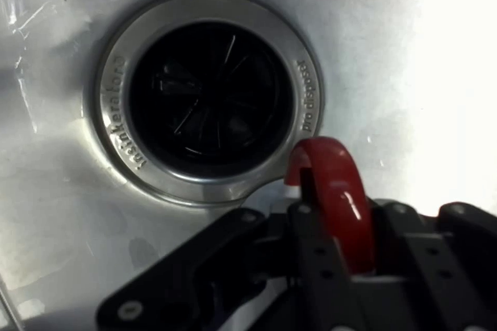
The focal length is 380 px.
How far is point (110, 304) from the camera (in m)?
0.086
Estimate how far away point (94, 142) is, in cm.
20.0
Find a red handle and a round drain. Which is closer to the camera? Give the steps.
Red handle: at (319, 154), depth: about 14.4 cm
Round drain: at (209, 97), depth: about 21.8 cm
Comparison: 14.4 < 21.8
Closer: red handle
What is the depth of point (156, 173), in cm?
21.1
